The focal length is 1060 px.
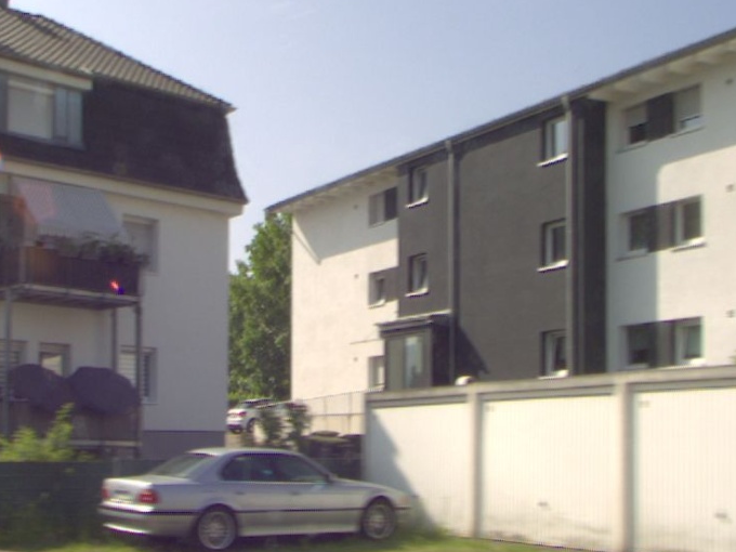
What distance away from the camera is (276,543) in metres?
15.6

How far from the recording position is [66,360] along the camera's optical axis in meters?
25.6

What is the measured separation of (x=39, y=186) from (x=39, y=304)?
106 inches

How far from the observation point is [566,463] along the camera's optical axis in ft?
51.6

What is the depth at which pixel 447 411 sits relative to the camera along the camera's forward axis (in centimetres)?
1798

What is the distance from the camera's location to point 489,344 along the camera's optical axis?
3120cm

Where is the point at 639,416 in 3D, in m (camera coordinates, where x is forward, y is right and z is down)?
(14.81, 3.62, 1.85)

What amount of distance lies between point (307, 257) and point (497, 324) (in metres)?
12.0

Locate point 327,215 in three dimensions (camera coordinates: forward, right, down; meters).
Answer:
(40.40, -1.59, -2.14)

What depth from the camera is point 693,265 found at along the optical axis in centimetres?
2709

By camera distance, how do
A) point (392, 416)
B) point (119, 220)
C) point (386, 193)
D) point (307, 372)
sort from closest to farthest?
1. point (392, 416)
2. point (119, 220)
3. point (386, 193)
4. point (307, 372)

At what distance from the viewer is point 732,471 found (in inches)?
534

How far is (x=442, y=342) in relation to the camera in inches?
1273

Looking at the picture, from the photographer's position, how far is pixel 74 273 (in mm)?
23623

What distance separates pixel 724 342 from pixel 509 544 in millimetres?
12329

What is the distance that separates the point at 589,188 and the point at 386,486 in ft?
46.9

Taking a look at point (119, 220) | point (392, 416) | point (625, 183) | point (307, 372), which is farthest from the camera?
point (307, 372)

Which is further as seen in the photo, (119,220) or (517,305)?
(517,305)

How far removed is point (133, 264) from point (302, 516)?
1101 cm

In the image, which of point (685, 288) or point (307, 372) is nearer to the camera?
point (685, 288)

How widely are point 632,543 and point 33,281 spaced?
1413 centimetres

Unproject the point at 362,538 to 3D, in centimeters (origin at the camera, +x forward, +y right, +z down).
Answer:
(1629, -11, 391)

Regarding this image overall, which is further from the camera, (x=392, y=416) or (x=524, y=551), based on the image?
(x=392, y=416)
